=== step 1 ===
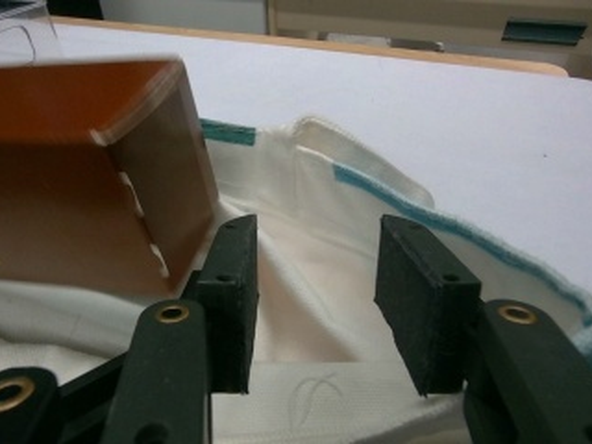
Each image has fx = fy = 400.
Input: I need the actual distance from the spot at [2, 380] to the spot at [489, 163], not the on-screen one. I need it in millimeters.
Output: 286
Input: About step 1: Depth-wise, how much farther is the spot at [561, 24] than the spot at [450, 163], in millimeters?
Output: 897
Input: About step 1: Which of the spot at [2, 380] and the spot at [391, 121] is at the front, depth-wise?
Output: spot at [2, 380]
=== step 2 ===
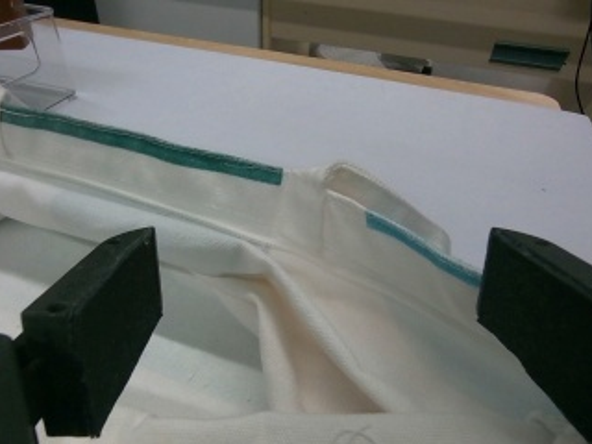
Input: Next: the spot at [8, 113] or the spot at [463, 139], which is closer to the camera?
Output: spot at [8, 113]
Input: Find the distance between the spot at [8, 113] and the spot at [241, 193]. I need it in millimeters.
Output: 123
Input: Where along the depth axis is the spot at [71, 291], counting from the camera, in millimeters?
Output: 68
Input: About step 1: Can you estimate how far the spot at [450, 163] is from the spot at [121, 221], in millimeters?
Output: 230
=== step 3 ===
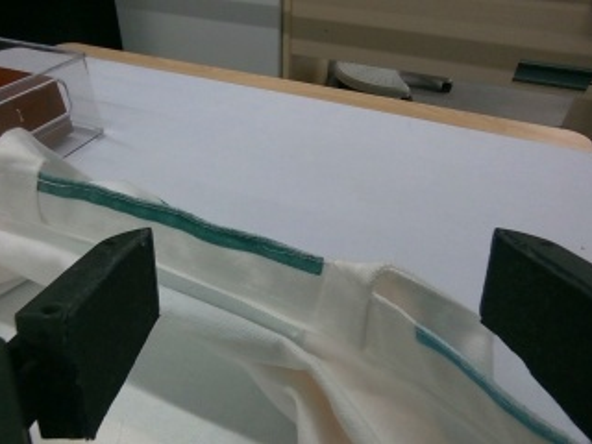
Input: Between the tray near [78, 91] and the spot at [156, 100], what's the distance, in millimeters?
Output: 112
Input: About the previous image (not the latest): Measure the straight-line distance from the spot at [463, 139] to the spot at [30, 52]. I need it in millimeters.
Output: 369
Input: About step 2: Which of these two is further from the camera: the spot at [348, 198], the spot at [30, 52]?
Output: spot at [30, 52]
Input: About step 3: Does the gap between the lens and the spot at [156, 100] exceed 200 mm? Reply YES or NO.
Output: YES
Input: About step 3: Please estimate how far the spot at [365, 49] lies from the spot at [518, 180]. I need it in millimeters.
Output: 1175
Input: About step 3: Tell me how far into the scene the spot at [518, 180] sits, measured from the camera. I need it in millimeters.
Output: 348
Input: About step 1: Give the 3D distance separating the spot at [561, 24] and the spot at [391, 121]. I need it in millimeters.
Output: 1196
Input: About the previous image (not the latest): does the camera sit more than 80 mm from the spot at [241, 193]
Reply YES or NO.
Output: YES
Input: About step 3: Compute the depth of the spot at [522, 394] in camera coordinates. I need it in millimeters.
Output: 197
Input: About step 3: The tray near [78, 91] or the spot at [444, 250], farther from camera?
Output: tray near [78, 91]
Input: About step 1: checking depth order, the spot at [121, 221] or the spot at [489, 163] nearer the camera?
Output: spot at [121, 221]
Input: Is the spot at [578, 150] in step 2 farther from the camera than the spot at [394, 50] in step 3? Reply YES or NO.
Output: NO
